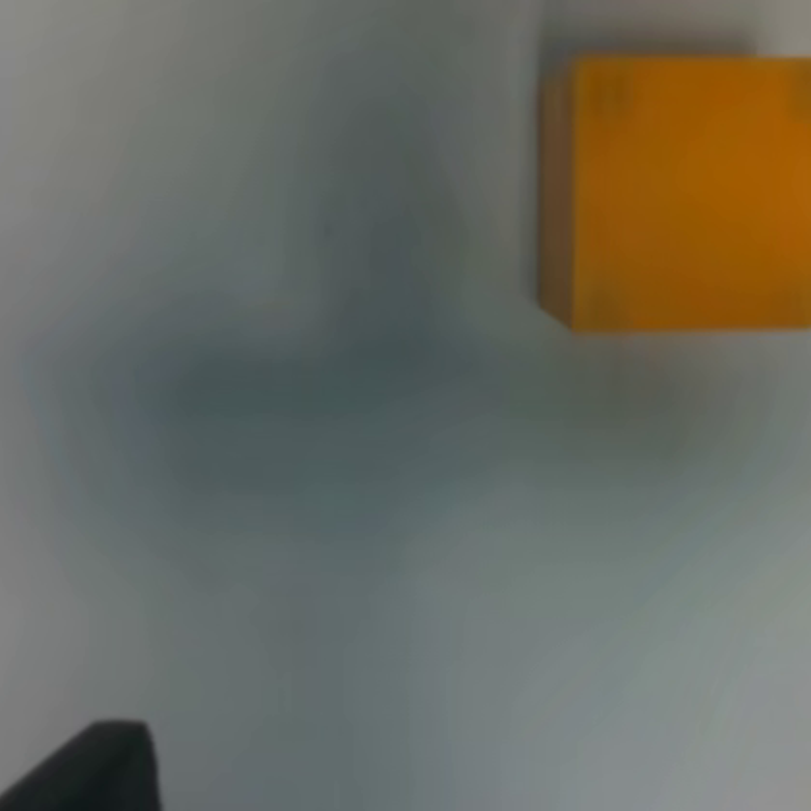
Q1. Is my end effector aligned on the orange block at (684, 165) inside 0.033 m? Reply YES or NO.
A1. NO

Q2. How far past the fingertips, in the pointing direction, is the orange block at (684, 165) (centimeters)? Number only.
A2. 8.6

